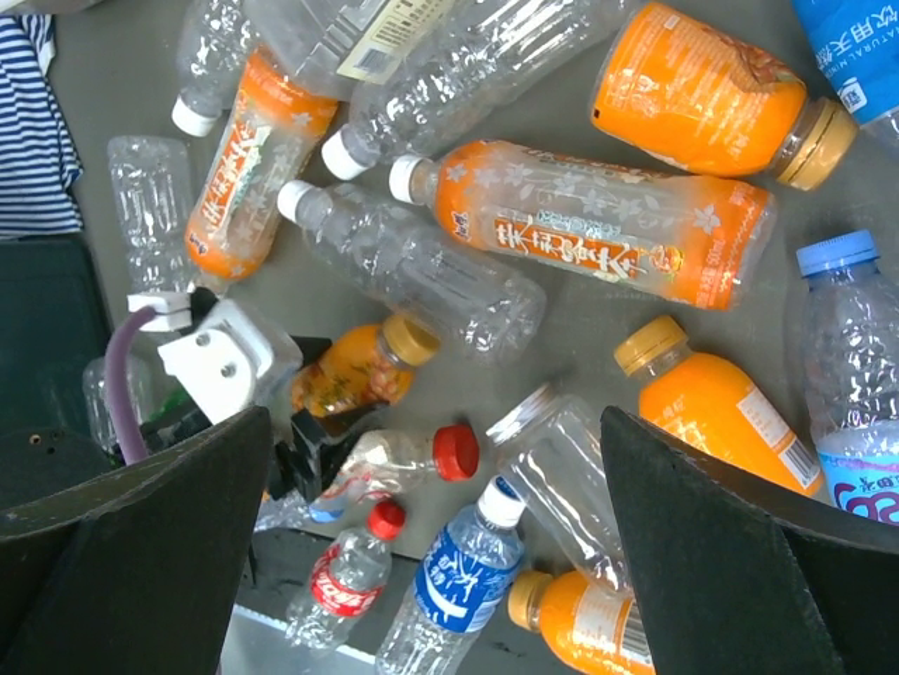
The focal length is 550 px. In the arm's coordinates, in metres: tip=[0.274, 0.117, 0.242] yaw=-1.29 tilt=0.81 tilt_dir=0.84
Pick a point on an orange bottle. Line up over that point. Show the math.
Orange bottle: pixel (697, 397)
Going straight down, the gripper lands at: (617, 306)
Error right in the picture ≈ 0.055 m
Error up in the picture ≈ -0.038 m
Picture right, in the arm's axes = (cos(yaw), sin(yaw)) = (cos(-1.29), sin(-1.29)) = (0.277, -0.961)
Picture up, in the arm's axes = (-sin(yaw), cos(yaw)) = (0.961, 0.277)
Move = error right · picture right + error up · picture up = 0.055 · (0.277, -0.961) + (-0.038) · (0.961, 0.277) = (-0.021, -0.063) m
Target = tip + move = (0.274, 0.117) + (-0.021, -0.063) = (0.253, 0.054) m
Length of the move = √((-0.021)² + (-0.063)²) = 0.066 m
Lined up to begin with (within 0.02 m)? 0.066 ≥ 0.02, so no
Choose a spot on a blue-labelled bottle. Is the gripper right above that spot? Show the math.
Blue-labelled bottle: pixel (853, 34)
Going straight down, the gripper lands at: (617, 306)
Error right in the picture ≈ 0.098 m
Error up in the picture ≈ 0.127 m
Picture right, in the arm's axes = (cos(yaw), sin(yaw)) = (cos(-1.29), sin(-1.29)) = (0.277, -0.961)
Picture up, in the arm's axes = (-sin(yaw), cos(yaw)) = (0.961, 0.277)
Move = error right · picture right + error up · picture up = 0.098 · (0.277, -0.961) + 0.127 · (0.961, 0.277) = (0.149, -0.059) m
Target = tip + move = (0.274, 0.117) + (0.149, -0.059) = (0.423, 0.058) m
Length of the move = √(0.149² + (-0.059)²) = 0.160 m
Lined up (within 0.02 m)? 0.160 ≥ 0.02, so no
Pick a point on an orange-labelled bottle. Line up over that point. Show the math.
Orange-labelled bottle: pixel (370, 366)
Going straight down, the gripper lands at: (617, 306)
Error right in the picture ≈ -0.148 m
Error up in the picture ≈ -0.046 m
Picture right, in the arm's axes = (cos(yaw), sin(yaw)) = (cos(-1.29), sin(-1.29)) = (0.277, -0.961)
Picture up, in the arm's axes = (-sin(yaw), cos(yaw)) = (0.961, 0.277)
Move = error right · picture right + error up · picture up = -0.148 · (0.277, -0.961) + (-0.046) · (0.961, 0.277) = (-0.085, 0.129) m
Target = tip + move = (0.274, 0.117) + (-0.085, 0.129) = (0.189, 0.246) m
Length of the move = √((-0.085)² + 0.129²) = 0.154 m
Lined up to begin with (within 0.02 m)? 0.154 ≥ 0.02, so no
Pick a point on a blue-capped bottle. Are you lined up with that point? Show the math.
Blue-capped bottle: pixel (469, 568)
Going straight down, the gripper lands at: (617, 306)
Error right in the picture ≈ -0.077 m
Error up in the picture ≈ -0.185 m
Picture right, in the arm's axes = (cos(yaw), sin(yaw)) = (cos(-1.29), sin(-1.29)) = (0.277, -0.961)
Picture up, in the arm's axes = (-sin(yaw), cos(yaw)) = (0.961, 0.277)
Move = error right · picture right + error up · picture up = -0.077 · (0.277, -0.961) + (-0.185) · (0.961, 0.277) = (-0.199, 0.023) m
Target = tip + move = (0.274, 0.117) + (-0.199, 0.023) = (0.075, 0.140) m
Length of the move = √((-0.199)² + 0.023²) = 0.200 m
Lined up (within 0.02 m)? 0.200 ≥ 0.02, so no
